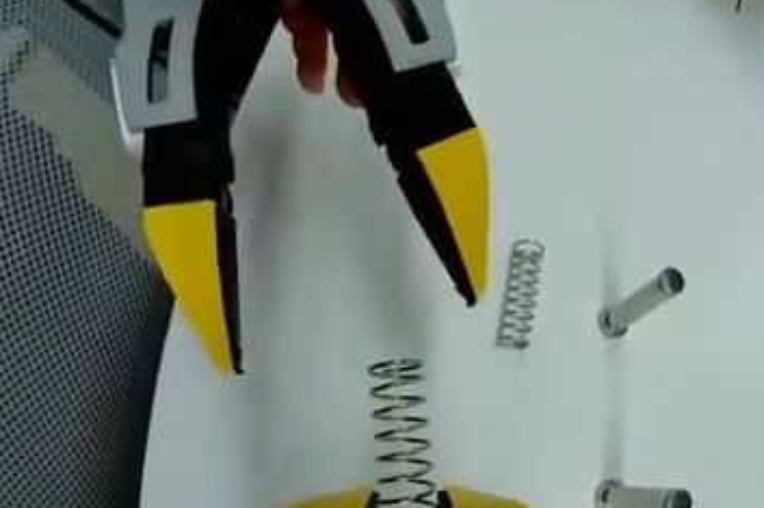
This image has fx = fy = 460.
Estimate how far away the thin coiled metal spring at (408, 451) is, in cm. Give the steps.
Actual span ≈ 2.3 cm
Opposite edges: (374, 453), (428, 450)
Span in pixels = √((428 - 374)² + (453 - 450)²) = 54 px
Depth = focal length · actual span / span in pixels = 460 · 2.3 / 54 = 19.6 cm
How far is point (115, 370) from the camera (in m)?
0.206
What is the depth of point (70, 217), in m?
0.178
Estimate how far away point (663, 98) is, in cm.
27.3
